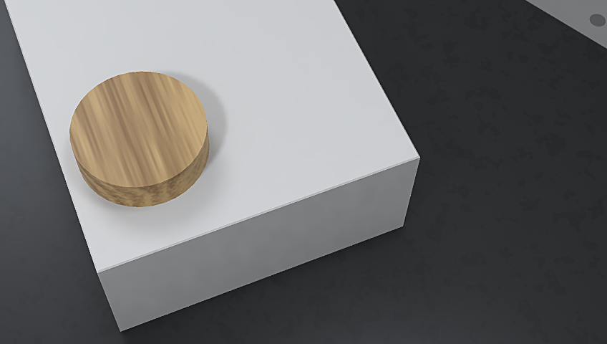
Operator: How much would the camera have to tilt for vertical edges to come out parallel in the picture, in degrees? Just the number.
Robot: 60
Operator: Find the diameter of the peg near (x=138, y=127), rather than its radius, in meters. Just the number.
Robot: 0.04
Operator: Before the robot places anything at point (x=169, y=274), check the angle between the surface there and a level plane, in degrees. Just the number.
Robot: 90
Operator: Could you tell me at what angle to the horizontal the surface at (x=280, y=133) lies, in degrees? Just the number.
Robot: 0
